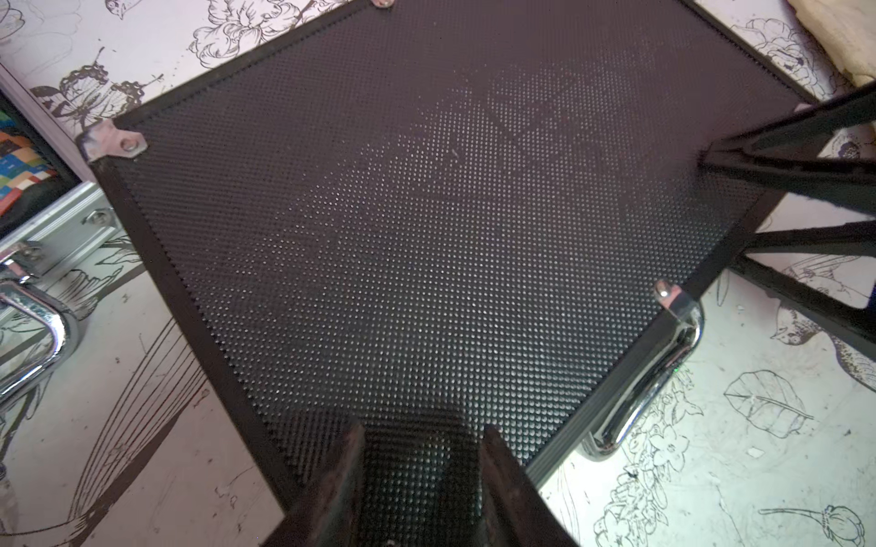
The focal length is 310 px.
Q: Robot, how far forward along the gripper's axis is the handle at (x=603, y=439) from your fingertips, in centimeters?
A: 4 cm
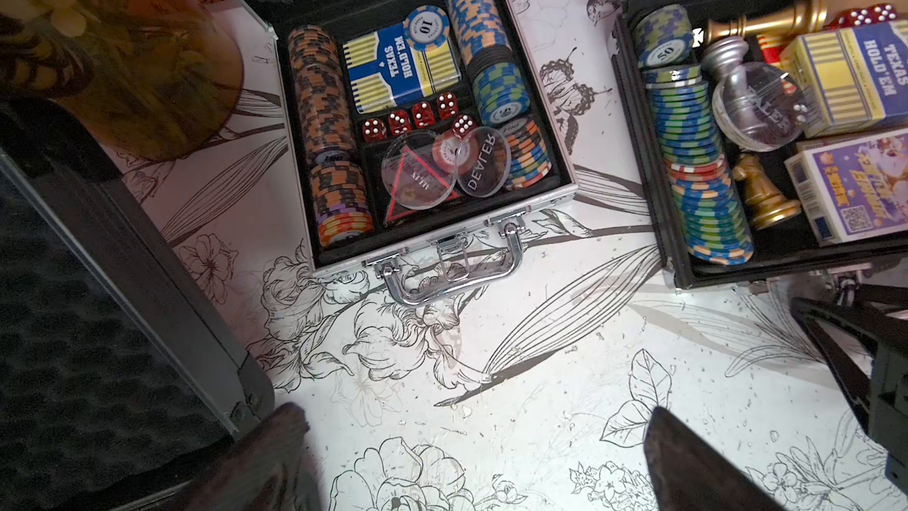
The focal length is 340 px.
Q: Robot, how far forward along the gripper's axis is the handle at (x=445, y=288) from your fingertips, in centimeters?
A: 15 cm
